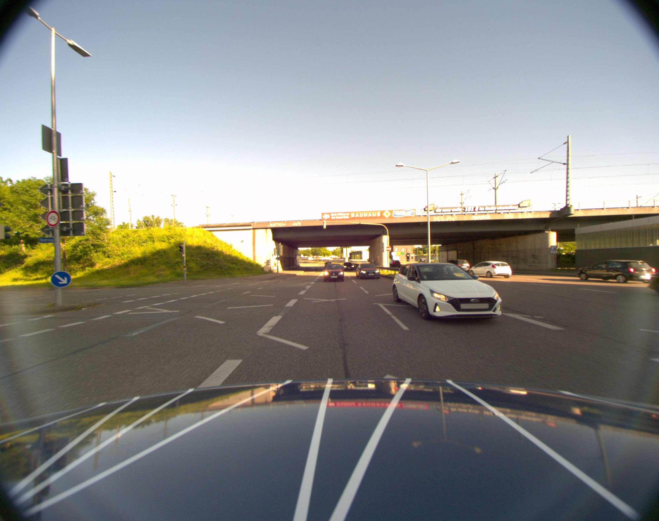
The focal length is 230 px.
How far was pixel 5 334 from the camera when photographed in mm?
5943

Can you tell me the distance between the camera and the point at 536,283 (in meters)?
15.5

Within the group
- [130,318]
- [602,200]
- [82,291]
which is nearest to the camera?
[130,318]

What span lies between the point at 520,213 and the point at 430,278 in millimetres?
27858

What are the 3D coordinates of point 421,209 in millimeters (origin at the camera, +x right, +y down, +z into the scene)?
(11353, -6700, 28902)

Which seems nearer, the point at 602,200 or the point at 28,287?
the point at 28,287

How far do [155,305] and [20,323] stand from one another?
10.9ft

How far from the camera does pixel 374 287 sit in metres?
14.4

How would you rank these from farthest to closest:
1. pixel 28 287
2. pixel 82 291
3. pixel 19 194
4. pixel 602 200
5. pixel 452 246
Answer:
pixel 452 246
pixel 602 200
pixel 28 287
pixel 19 194
pixel 82 291

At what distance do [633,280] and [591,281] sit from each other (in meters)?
2.33

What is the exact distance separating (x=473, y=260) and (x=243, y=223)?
40.3 metres

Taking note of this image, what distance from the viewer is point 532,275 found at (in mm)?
24022

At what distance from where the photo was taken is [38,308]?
368 inches

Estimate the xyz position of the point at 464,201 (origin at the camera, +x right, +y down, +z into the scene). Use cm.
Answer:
(2666, -1228, 4613)

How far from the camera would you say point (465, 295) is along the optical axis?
599cm

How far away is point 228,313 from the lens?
768 centimetres

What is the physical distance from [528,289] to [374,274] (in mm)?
10610

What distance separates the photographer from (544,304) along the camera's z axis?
8222 mm

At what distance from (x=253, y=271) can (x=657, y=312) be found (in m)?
28.4

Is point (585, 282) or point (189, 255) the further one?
point (189, 255)

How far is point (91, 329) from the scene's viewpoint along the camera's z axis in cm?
623

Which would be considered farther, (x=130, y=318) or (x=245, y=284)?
(x=245, y=284)

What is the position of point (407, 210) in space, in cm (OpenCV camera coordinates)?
(961, -658, 2910)
